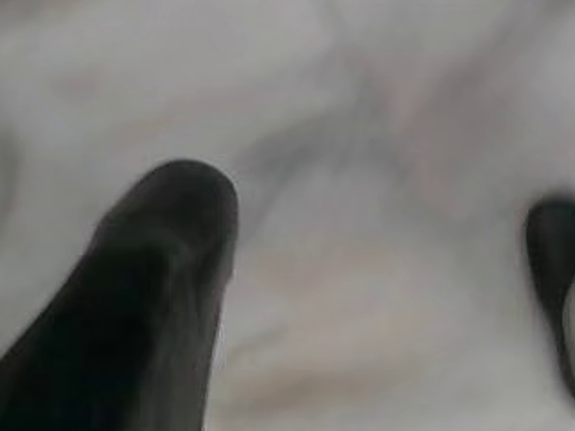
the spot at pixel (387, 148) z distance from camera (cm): 56
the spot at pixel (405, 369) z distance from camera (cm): 59
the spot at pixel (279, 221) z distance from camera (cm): 59
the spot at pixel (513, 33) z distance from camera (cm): 52
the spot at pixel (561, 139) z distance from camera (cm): 53
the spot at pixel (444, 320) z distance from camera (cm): 58
